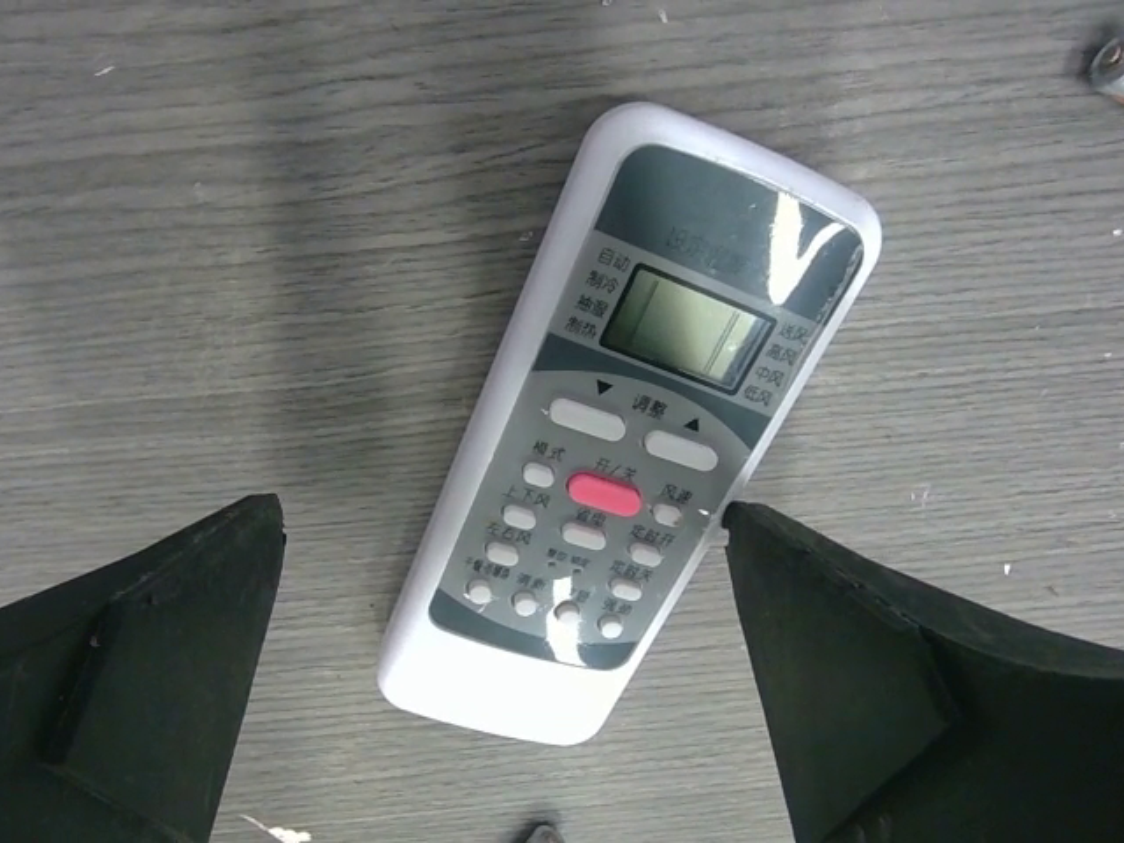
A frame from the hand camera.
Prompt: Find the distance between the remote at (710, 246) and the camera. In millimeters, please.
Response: 126 millimeters

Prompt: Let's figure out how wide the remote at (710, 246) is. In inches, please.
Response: 2.1 inches

